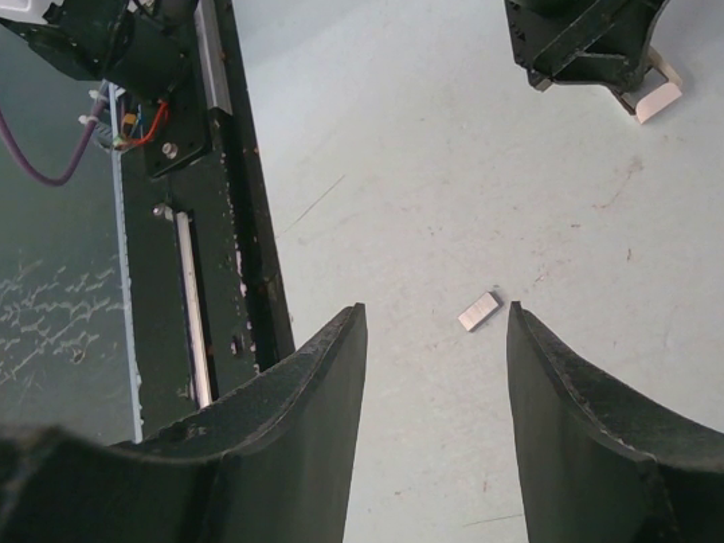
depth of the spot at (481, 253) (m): 0.377
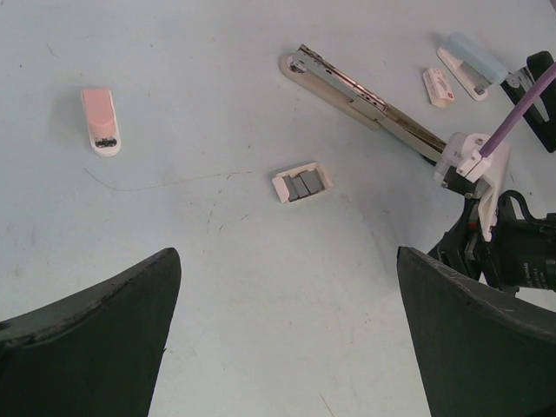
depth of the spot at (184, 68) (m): 0.436
